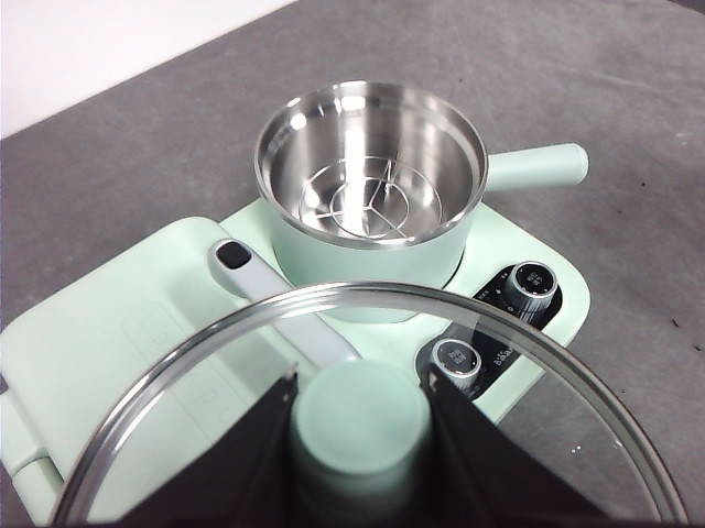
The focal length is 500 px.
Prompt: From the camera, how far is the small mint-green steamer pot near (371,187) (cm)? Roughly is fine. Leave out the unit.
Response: 40

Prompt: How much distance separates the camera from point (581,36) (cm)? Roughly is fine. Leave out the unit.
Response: 68

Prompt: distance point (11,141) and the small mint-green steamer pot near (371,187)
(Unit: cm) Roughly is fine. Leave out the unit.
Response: 43

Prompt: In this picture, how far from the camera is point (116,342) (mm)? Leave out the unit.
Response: 315

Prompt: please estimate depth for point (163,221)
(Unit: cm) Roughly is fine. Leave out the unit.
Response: 48

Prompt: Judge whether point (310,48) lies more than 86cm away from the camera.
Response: Nope

